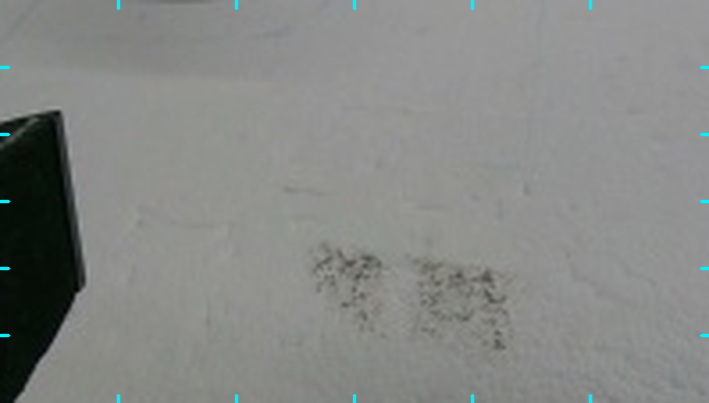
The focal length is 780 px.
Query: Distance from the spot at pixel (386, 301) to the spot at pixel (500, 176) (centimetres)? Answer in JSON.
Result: {"estimate_cm": 4.7}
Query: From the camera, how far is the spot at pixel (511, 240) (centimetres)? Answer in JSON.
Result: {"estimate_cm": 19.5}
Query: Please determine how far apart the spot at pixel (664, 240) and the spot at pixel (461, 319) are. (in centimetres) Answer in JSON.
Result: {"estimate_cm": 5.2}
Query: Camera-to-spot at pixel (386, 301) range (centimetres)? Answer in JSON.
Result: {"estimate_cm": 19.2}
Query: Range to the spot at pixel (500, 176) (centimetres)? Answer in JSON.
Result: {"estimate_cm": 20.8}
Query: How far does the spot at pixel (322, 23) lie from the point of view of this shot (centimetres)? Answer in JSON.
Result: {"estimate_cm": 26.4}
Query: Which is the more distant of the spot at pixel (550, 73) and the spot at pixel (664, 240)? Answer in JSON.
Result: {"estimate": "spot at pixel (550, 73)"}
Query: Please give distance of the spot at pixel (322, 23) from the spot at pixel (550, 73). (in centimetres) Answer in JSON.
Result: {"estimate_cm": 8.1}
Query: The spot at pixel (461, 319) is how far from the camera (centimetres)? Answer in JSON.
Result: {"estimate_cm": 18.5}
